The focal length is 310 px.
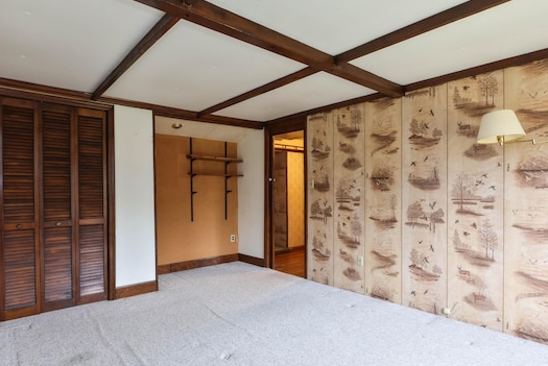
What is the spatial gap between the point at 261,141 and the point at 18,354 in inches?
157

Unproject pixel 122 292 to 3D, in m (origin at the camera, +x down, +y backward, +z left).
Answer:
(1.31, -3.62, 1.81)

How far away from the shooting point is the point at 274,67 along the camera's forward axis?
2.83 m

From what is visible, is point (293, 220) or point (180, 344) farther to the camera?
point (293, 220)

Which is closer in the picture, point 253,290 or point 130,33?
point 130,33

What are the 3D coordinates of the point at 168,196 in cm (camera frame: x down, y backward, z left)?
(22, -487, 167)

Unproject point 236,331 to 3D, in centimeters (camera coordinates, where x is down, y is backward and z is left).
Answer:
(133, -278, 34)

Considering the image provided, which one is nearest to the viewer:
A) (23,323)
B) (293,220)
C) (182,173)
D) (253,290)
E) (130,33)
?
(130,33)

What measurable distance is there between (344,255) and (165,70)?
2.98 m

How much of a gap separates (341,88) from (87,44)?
8.00 ft

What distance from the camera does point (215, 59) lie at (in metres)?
2.63

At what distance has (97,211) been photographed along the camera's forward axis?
11.6 ft

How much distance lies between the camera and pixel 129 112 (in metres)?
3.78

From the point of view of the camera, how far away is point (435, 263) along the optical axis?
130 inches

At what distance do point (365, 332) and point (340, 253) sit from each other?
52.1 inches

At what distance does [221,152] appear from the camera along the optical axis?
5536 millimetres

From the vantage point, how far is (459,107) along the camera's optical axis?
313cm

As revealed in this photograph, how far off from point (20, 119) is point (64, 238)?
130cm

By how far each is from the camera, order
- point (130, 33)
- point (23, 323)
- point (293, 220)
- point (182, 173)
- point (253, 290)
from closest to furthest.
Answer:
point (130, 33), point (23, 323), point (253, 290), point (182, 173), point (293, 220)

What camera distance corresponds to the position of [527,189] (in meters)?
2.78

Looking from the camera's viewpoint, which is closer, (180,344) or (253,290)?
(180,344)

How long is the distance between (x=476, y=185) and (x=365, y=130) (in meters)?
1.31

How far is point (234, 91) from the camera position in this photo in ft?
11.5
